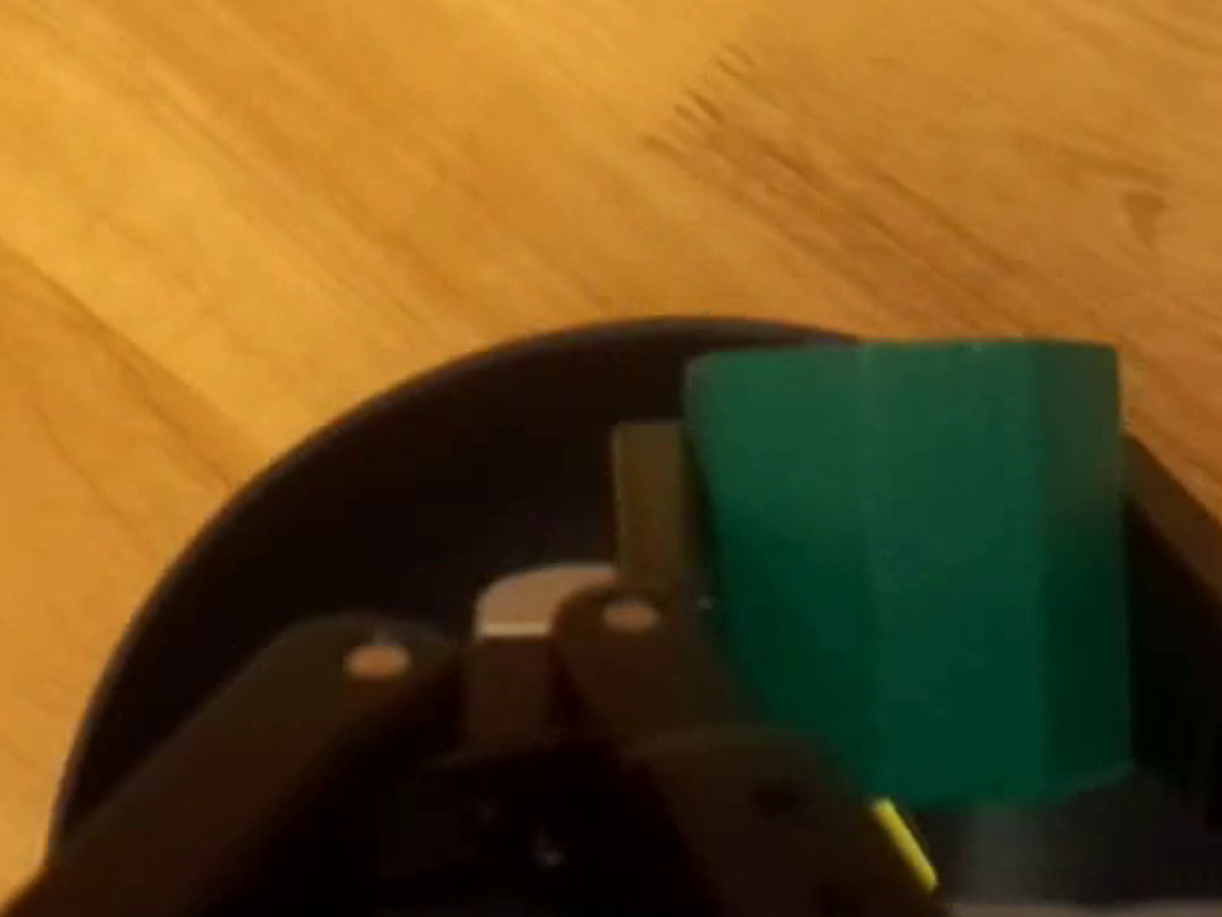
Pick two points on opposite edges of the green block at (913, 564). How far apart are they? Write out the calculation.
Actual size ≈ 3.8 cm
Opposite edges: (901, 343), (927, 807)
Size in the image = √((927 - 901)² + (807 - 343)²) = 465 px
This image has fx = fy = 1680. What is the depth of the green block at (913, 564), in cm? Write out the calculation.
Distance = focal length × actual size / size in the image = 1680 × 3.8 / 465 = 13.7 cm
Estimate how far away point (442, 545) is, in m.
0.234
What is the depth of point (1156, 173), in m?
0.271
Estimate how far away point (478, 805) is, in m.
0.117
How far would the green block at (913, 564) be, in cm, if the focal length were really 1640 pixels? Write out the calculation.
Distance = focal length × actual size / size in the image = 1640 × 3.8 / 465 = 13.4 cm
